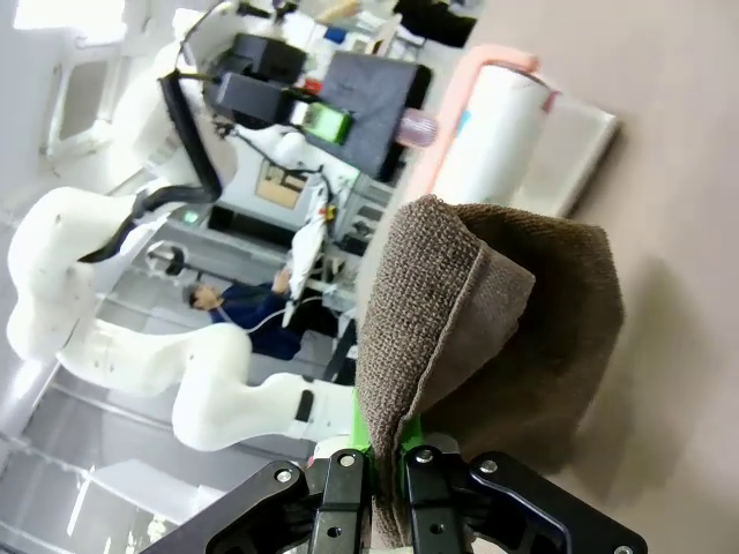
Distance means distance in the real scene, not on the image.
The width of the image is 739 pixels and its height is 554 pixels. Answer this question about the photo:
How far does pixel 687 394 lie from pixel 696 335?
0.03 m

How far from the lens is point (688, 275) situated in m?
0.16

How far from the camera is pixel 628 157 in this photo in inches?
8.88

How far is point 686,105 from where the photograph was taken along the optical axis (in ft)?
0.56

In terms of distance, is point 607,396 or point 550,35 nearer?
point 607,396

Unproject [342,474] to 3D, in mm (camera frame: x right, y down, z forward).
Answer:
(-4, 45, 96)

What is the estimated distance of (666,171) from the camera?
18.8 centimetres

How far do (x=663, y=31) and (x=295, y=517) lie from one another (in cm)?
33.1

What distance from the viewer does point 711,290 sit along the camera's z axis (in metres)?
0.14

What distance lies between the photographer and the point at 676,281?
0.17 m

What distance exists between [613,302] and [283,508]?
13.6 cm

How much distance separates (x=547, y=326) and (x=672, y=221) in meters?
0.11

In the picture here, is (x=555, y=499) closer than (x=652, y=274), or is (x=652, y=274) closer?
(x=555, y=499)

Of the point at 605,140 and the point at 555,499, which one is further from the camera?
the point at 605,140

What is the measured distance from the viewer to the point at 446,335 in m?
0.11

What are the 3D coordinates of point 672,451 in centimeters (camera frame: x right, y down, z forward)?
(14.1, 7.3, 14.3)

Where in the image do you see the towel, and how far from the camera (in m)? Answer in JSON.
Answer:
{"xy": [485, 324], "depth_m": 0.116}

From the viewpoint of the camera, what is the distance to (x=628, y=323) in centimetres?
20.1
